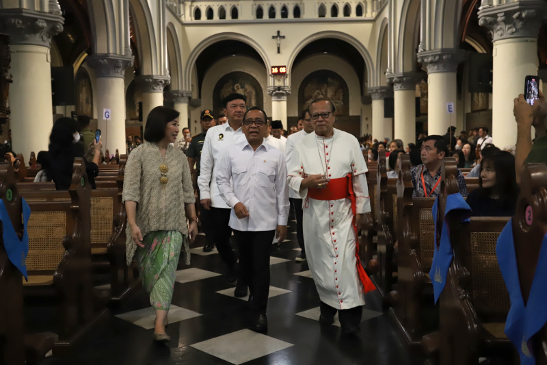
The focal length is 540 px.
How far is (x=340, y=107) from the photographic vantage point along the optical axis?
29.3 metres

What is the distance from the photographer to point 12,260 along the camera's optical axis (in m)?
2.78

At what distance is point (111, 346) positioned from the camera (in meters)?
3.73

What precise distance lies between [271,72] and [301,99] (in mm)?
6062

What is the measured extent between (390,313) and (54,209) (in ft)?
8.95

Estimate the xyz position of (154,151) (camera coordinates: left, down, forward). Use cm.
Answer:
(85, -22, 384)

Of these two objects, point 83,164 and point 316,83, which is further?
point 316,83

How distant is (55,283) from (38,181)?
312cm

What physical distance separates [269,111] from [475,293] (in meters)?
26.4

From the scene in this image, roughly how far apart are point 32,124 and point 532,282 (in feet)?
32.9

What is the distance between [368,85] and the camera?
23406mm

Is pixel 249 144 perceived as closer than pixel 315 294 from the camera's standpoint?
Yes

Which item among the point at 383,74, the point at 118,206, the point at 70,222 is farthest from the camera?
the point at 383,74

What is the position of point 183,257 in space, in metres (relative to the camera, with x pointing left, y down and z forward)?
(1.12, 0.93, 6.70)

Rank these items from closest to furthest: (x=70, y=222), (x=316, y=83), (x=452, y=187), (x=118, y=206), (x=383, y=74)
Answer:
(x=452, y=187) → (x=70, y=222) → (x=118, y=206) → (x=383, y=74) → (x=316, y=83)

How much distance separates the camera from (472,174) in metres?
6.61

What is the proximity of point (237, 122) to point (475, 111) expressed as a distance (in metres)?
22.8

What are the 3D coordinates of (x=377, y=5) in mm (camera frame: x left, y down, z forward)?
(-4357, -7399, 22547)

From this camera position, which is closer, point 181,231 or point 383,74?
point 181,231

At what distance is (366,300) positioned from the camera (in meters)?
4.84

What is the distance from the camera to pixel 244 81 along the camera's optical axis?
95.1 ft

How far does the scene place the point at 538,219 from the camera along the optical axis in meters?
1.74

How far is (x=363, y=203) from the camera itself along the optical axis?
4.01 meters
